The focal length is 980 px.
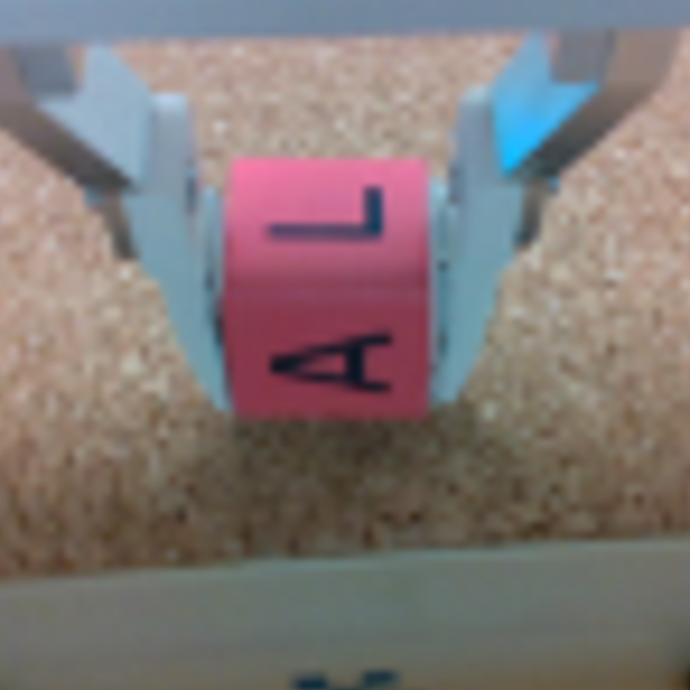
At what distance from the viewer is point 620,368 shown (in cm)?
20.3

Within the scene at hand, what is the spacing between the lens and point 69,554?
18.2 cm

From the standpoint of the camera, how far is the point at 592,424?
195mm

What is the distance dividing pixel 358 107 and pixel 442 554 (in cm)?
12.8

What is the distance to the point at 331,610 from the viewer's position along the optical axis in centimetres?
20.2

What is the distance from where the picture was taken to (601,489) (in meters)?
0.19

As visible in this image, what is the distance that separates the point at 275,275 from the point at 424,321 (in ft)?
0.09

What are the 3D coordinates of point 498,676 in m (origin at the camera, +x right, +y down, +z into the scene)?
(0.037, 0.081, 0.238)

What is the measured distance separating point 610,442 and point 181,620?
9.4cm

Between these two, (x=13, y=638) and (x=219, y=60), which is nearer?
(x=13, y=638)

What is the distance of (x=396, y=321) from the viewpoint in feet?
0.58

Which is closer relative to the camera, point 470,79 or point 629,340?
point 629,340

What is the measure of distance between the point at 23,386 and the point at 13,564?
0.132 feet

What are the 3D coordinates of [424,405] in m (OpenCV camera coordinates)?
(0.016, 0.012, 0.194)

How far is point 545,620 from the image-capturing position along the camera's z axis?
0.694 ft

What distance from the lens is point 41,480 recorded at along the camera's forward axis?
0.19 m

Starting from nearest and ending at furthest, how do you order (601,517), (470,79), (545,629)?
(601,517)
(545,629)
(470,79)

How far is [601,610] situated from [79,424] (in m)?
0.12

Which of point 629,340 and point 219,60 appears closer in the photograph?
point 629,340

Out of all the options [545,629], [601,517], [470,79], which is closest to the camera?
[601,517]

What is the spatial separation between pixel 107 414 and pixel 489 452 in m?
0.08

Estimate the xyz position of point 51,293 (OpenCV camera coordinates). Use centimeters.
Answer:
(-6.6, -1.1, 22.2)

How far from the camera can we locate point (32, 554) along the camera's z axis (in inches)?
7.17
